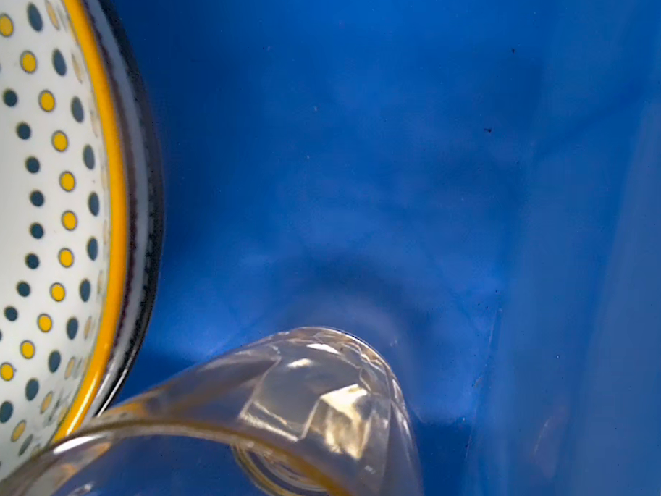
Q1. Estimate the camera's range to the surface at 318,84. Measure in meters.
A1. 0.179 m

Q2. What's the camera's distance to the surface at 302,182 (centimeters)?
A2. 18.2 cm

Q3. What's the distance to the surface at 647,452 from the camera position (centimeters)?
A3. 7.5 cm

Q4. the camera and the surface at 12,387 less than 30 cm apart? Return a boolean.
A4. True

